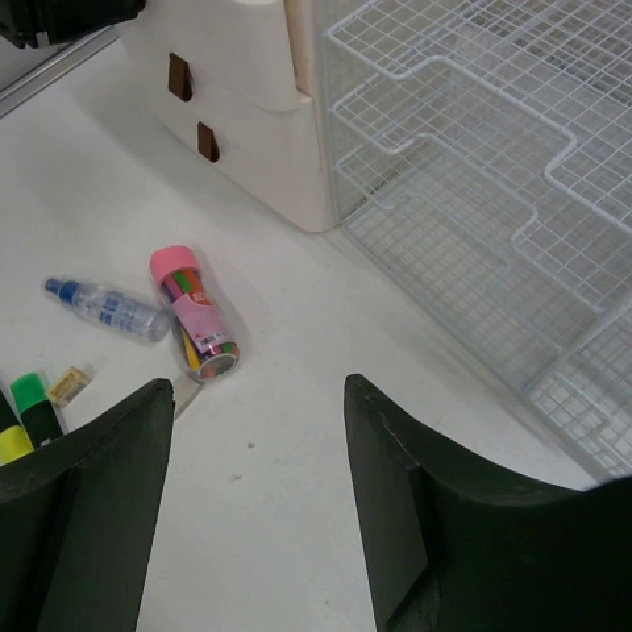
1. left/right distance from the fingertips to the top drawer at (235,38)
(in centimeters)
Left by 2.0 cm.
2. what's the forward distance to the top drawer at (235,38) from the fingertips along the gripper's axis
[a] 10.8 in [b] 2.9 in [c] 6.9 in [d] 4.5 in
a
